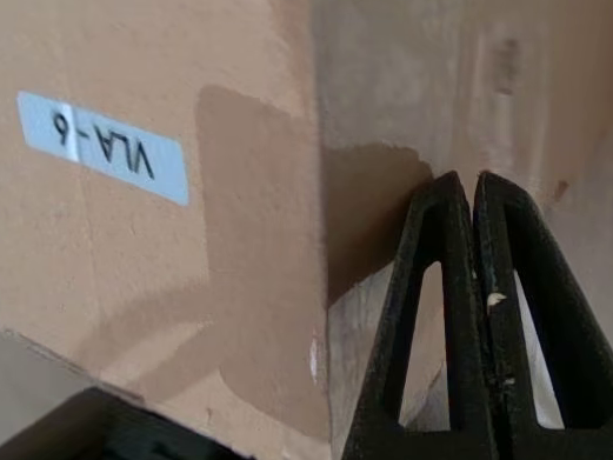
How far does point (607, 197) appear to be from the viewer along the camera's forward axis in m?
0.258

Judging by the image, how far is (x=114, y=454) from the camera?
1.133 feet

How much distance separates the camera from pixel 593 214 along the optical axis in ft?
0.872

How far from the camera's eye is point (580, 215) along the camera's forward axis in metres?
0.270
